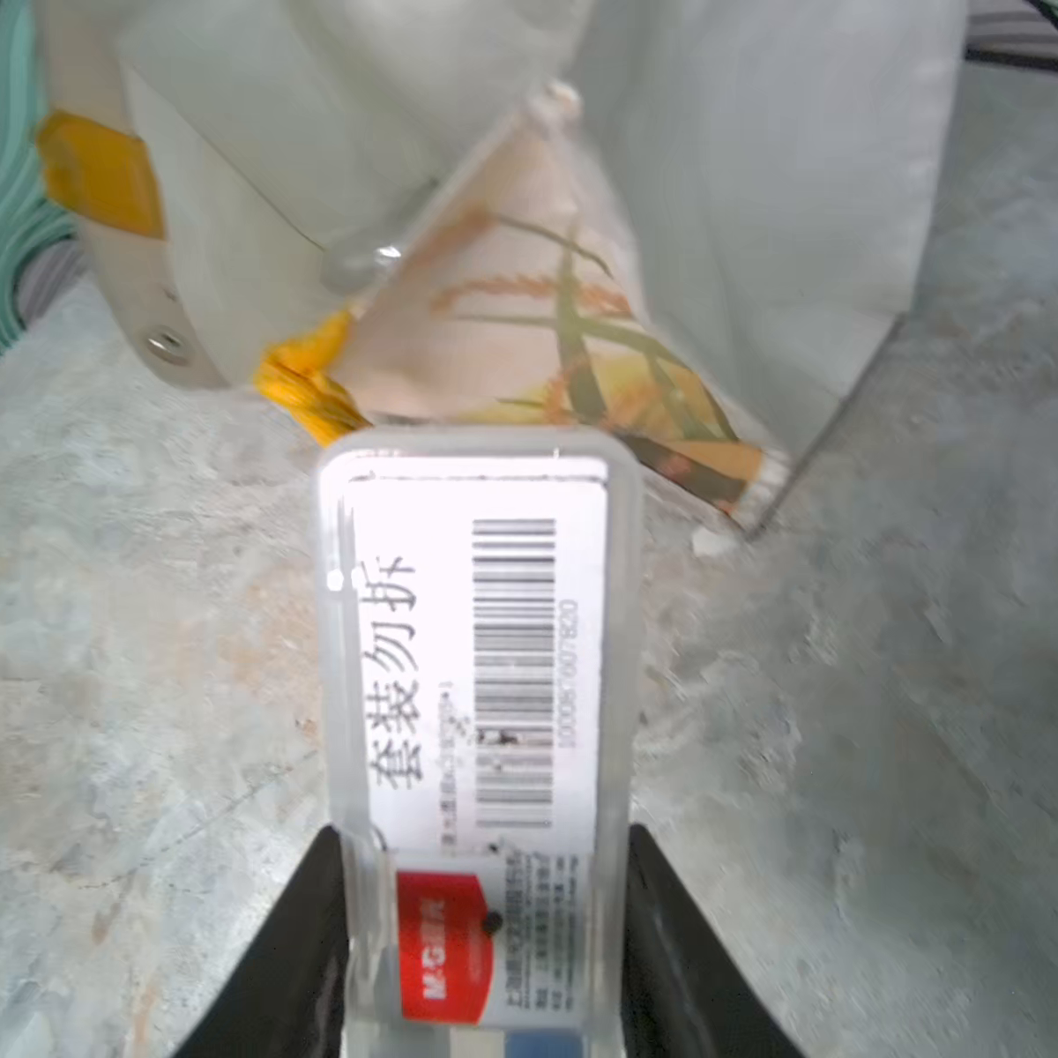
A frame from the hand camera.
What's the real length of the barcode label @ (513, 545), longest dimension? 4.2 centimeters or so.
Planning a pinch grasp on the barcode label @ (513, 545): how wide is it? 1.1 centimeters or so.
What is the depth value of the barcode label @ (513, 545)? 7.8 centimeters.
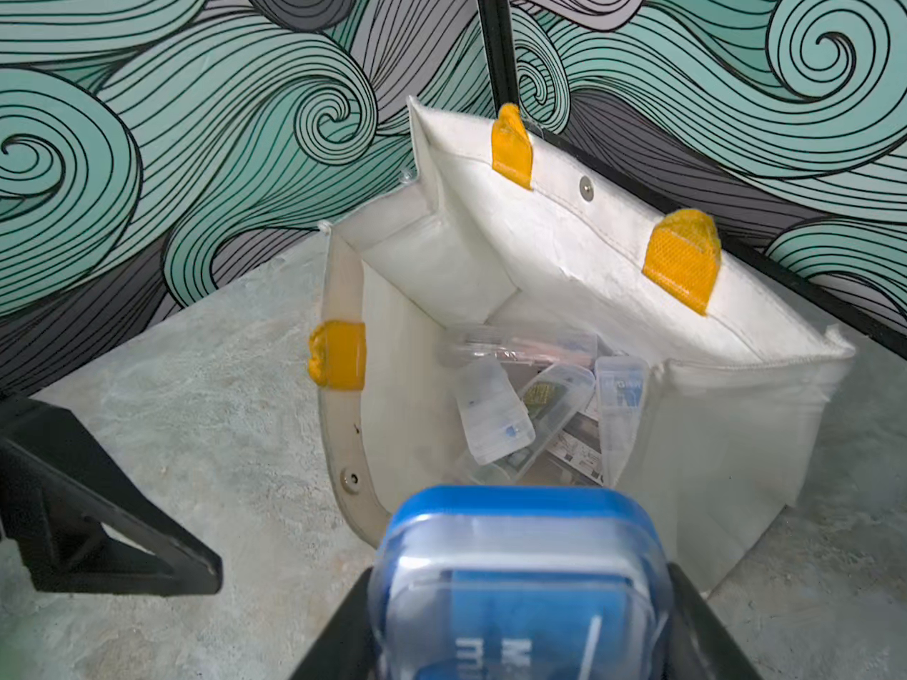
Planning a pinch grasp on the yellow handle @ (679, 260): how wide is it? 3.6 centimeters or so.
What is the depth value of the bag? 33.6 centimeters.
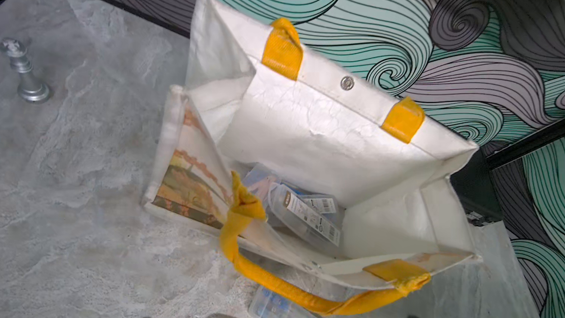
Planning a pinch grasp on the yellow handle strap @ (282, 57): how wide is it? 3.7 centimeters or so.
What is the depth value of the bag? 27.4 centimeters.
